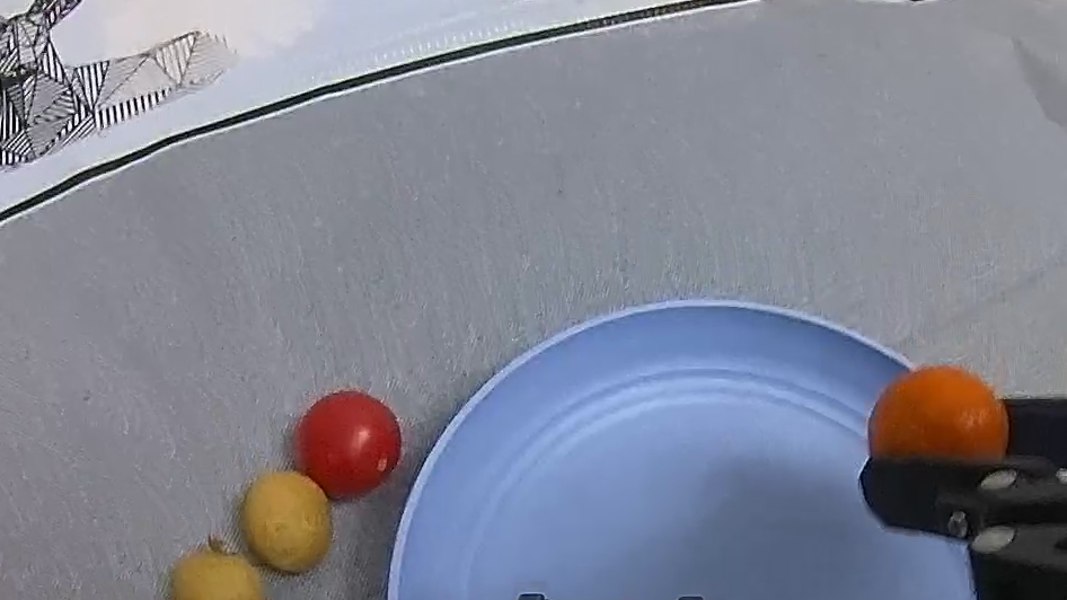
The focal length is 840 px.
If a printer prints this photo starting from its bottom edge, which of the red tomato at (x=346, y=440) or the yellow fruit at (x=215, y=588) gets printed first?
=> The yellow fruit
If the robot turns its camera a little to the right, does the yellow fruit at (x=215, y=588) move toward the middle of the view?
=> No
